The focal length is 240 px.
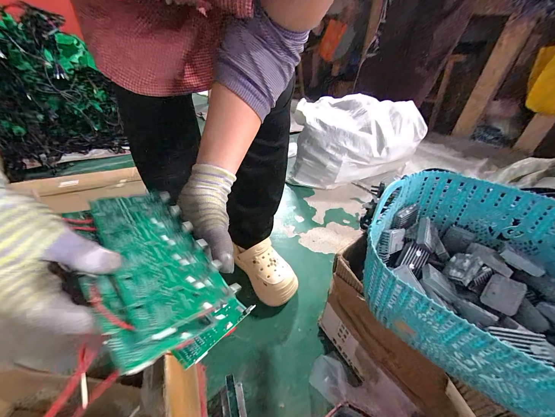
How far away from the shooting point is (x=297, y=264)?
2.346 ft

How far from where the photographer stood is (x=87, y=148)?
1152 millimetres

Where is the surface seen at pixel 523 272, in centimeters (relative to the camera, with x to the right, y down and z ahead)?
(31.5, 8.2, 30.1)

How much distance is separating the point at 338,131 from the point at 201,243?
82.4 cm

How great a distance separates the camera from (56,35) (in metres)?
1.026

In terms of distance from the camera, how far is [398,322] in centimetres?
26.9

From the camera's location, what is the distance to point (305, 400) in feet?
1.469

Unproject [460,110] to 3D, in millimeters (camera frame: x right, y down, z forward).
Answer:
(1117, -599, 1432)

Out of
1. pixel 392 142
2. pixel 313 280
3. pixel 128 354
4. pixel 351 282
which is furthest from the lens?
pixel 392 142

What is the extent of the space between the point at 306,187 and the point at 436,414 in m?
0.832

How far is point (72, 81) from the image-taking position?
3.535ft

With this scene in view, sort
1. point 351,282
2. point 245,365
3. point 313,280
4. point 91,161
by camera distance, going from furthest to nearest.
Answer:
1. point 91,161
2. point 313,280
3. point 245,365
4. point 351,282

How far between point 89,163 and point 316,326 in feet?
4.034

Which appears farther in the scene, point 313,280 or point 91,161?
point 91,161

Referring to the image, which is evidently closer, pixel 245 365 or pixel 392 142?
pixel 245 365

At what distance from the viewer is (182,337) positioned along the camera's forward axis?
0.198 m

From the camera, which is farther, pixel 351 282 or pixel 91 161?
pixel 91 161

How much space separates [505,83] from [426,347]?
65.26 inches

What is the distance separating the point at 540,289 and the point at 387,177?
0.852 meters

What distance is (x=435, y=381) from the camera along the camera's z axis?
0.995ft

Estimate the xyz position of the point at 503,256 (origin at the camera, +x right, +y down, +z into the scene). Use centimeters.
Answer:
(30.9, 6.5, 32.1)

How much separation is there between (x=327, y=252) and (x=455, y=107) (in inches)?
56.04

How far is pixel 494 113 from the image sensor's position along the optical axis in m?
1.280
